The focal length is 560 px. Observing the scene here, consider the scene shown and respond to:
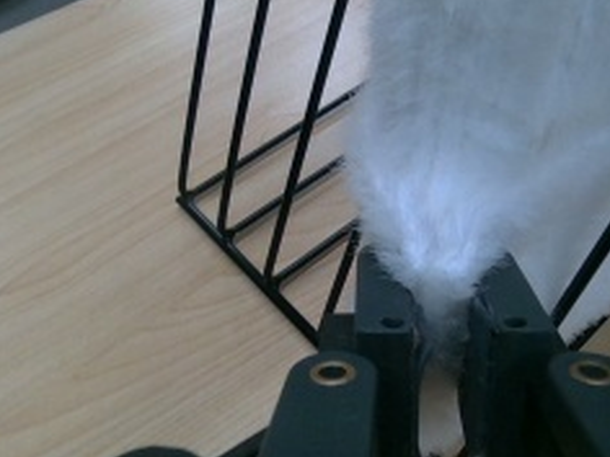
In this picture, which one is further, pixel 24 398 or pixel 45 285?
pixel 45 285

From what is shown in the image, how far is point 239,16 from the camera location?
341 mm

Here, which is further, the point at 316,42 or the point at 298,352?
the point at 316,42

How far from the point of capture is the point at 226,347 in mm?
205

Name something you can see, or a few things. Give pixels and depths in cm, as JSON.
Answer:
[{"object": "wooden table", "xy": [16, 264], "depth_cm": 24.2}]

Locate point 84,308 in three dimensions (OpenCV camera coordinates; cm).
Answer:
(-8.3, 3.1, 22.4)

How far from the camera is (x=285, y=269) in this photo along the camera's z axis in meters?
0.219

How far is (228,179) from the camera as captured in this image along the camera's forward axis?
22.3 centimetres

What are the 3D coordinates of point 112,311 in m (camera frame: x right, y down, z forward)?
(-0.072, 0.032, 0.221)

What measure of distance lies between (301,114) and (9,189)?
136mm

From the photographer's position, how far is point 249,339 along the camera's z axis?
20.6 cm

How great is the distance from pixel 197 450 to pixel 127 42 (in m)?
0.243

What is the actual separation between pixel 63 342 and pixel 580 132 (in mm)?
191

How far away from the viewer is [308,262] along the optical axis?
8.79 inches

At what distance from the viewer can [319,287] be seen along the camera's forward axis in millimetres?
215

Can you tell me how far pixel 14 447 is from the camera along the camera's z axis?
0.193 m

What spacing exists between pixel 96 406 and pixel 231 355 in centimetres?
4.7

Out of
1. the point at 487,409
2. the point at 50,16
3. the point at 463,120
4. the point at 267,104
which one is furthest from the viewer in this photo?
the point at 50,16
